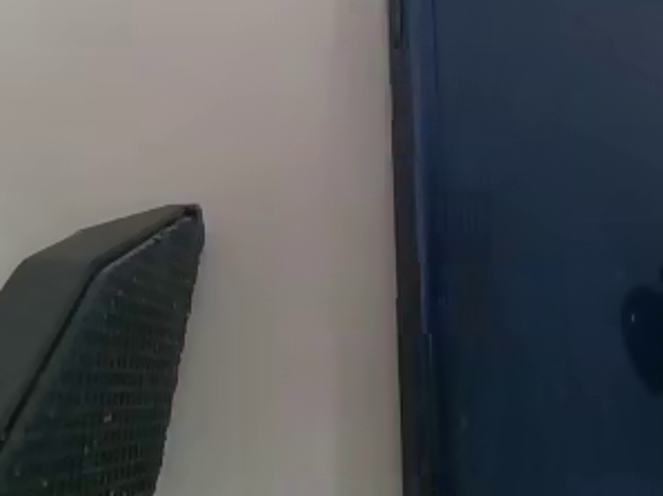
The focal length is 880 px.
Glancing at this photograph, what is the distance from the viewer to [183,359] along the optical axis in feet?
0.333

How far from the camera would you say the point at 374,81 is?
0.118m

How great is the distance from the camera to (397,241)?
0.109 meters

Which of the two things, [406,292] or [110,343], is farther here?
[406,292]

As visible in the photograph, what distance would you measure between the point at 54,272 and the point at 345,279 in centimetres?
4.2

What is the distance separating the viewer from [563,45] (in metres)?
0.121

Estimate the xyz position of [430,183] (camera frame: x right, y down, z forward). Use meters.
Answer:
(0.012, -0.008, 0.106)

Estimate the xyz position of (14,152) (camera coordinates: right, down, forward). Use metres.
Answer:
(-0.035, -0.011, 0.100)

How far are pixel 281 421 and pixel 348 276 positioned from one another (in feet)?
0.063

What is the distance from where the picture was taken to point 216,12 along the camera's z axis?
0.113m

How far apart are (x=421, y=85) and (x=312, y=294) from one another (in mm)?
30

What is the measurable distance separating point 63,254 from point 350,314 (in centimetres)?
4.0

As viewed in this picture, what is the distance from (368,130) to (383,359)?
0.099 ft

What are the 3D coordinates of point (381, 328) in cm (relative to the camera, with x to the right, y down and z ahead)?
(0.6, 1.0, 10.9)

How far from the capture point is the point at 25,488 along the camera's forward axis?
0.064 m

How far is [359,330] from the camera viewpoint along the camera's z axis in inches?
4.29

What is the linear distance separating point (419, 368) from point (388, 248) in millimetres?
17

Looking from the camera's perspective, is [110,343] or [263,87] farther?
[263,87]

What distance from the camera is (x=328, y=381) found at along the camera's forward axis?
0.107 meters

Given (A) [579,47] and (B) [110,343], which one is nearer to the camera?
(B) [110,343]

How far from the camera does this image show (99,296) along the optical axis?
75 mm
